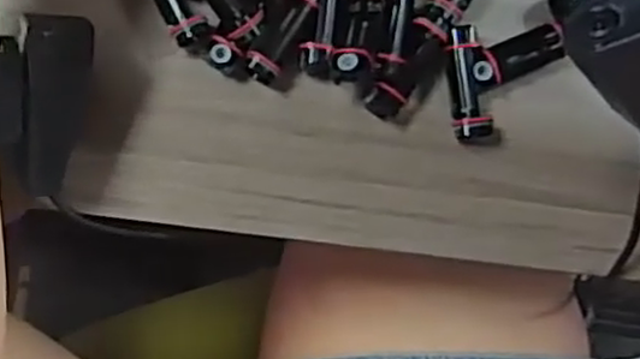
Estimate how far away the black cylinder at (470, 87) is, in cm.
37.1
